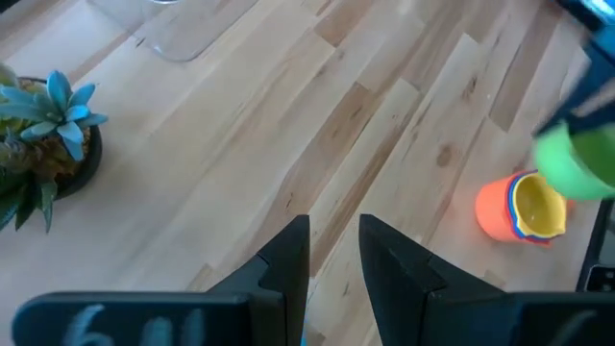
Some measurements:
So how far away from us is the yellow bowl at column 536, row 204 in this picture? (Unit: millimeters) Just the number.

357

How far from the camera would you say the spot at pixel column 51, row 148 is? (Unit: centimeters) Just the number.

22

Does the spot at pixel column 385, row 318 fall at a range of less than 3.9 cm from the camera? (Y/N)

N

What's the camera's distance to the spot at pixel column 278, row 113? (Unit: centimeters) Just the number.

36

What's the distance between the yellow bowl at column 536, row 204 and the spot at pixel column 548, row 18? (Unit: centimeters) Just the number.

38

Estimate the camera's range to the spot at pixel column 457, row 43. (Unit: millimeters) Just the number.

460

